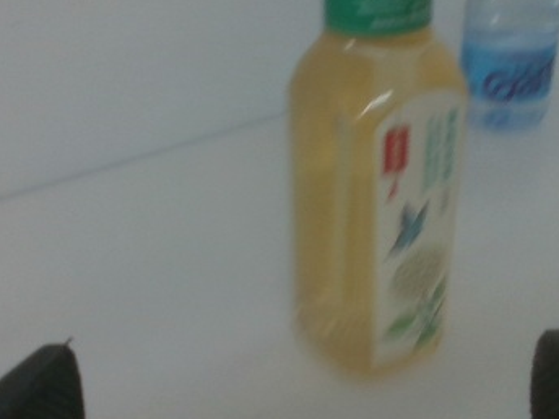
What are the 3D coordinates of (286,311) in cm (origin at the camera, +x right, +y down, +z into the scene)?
(0.4, 5.2, 37.3)

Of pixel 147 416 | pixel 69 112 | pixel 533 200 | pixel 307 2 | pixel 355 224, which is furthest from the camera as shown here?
pixel 307 2

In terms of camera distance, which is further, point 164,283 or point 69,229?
point 69,229

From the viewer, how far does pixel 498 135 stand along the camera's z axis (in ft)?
1.713

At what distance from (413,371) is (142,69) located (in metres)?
0.296

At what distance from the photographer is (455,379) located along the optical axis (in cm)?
32.3

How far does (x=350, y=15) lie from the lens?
0.252 m

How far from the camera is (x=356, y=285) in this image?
29.9 centimetres

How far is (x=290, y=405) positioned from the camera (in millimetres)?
317

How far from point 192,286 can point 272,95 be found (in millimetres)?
233

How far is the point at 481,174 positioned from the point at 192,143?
8.37 inches

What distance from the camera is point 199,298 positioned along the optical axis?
1.271 ft

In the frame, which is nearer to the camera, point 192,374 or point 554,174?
point 192,374

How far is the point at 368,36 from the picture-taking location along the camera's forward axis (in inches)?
9.99

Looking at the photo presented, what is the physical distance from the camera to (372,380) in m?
0.325

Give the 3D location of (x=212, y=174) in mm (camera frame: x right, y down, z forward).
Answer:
(-47, -24, 508)

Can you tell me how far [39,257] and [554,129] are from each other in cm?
35.7

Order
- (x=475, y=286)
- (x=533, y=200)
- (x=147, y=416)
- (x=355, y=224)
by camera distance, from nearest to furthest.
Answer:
1. (x=355, y=224)
2. (x=147, y=416)
3. (x=475, y=286)
4. (x=533, y=200)

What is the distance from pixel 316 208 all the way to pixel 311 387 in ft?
0.279

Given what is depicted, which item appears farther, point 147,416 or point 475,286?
point 475,286

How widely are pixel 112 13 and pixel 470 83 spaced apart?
252mm

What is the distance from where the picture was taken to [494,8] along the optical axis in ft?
1.603

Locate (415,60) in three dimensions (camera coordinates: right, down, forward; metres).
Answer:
(0.047, -0.052, 0.256)
